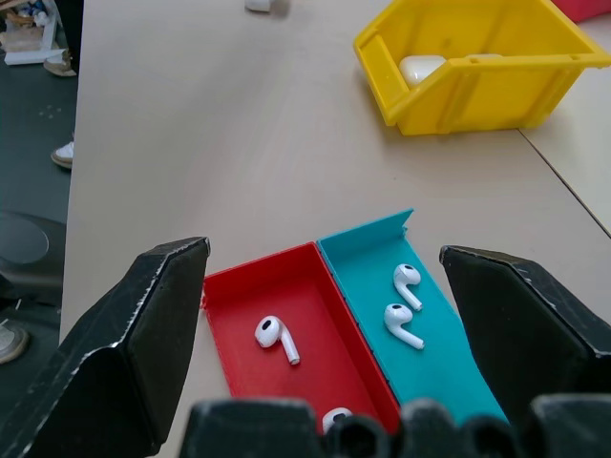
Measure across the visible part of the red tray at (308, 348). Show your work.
True size ≈ 7.7 cm
Edge pixels: (230, 388), (356, 325)
Size in pixels = √((356 − 230)² + (388 − 325)²) = 141 px
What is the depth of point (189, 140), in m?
0.311
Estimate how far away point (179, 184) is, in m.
0.284
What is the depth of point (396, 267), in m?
0.252
